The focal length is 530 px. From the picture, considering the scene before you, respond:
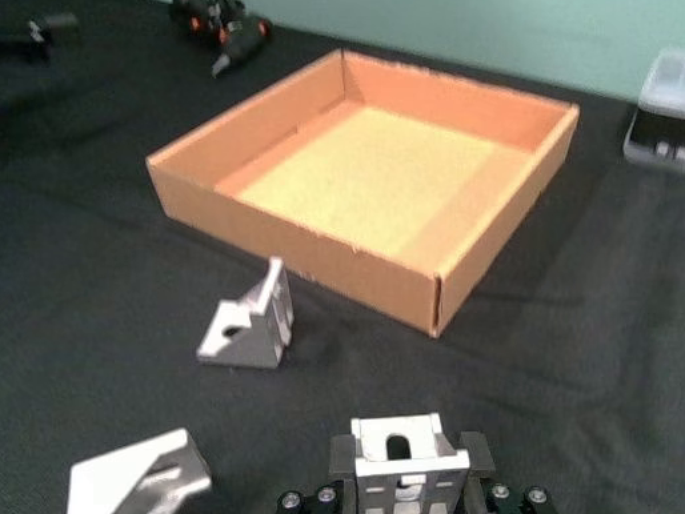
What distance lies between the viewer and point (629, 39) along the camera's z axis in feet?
2.14

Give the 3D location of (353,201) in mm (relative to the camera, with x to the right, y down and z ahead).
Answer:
(8, -36, 345)

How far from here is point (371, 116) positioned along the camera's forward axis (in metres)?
0.44

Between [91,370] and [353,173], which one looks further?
[353,173]

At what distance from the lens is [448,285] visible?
9.49 inches

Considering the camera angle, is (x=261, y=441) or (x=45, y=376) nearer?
(x=261, y=441)

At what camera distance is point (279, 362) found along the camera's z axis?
0.822ft

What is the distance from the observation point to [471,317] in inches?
10.51

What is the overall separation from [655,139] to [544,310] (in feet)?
0.58

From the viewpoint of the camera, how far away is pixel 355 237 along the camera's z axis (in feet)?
1.04

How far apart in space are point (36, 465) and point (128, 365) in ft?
0.18

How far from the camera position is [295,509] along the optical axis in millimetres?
132

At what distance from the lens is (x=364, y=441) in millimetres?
159

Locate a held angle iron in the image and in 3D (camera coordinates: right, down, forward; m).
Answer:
[404, 462], at (0.017, 0.058, 0.145)

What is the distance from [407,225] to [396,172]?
62mm

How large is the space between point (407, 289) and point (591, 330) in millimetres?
97

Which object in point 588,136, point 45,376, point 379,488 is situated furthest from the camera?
point 588,136

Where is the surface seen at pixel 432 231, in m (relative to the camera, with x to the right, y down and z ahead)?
(0.055, -0.016, 0.318)
